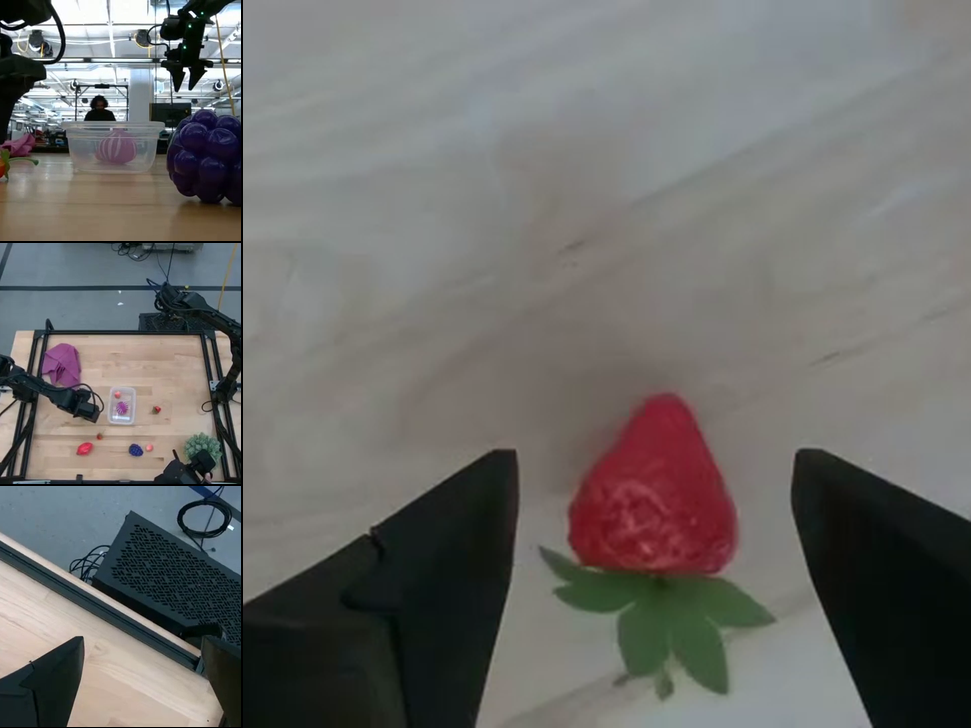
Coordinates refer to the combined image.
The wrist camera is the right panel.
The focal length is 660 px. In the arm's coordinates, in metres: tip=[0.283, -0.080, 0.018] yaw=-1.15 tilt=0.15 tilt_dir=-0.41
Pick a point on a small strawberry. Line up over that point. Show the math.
Small strawberry: at (654, 496)
Where the gripper would land: (662, 484)
Gap right in the image ≈ -0.002 m
Gap up in the image ≈ -0.001 m
Image right, in the arm's axes = (cos(yaw), sin(yaw)) = (cos(-1.15), sin(-1.15)) = (0.408, -0.913)
Image up, in the arm's axes = (-sin(yaw), cos(yaw)) = (0.913, 0.408)
Move = gap right × image right + gap up × image up = -0.002 × (0.408, -0.913) + (-0.001) × (0.913, 0.408) = (-0.002, 0.001) m
Goal = tip + move = (0.283, -0.080) + (-0.002, 0.001) = (0.281, -0.079) m
Distance to move = √((-0.002)² + 0.001²) = 0.002 m
Lined up before moving (within 0.02 m)? 0.002 < 0.02, so yes
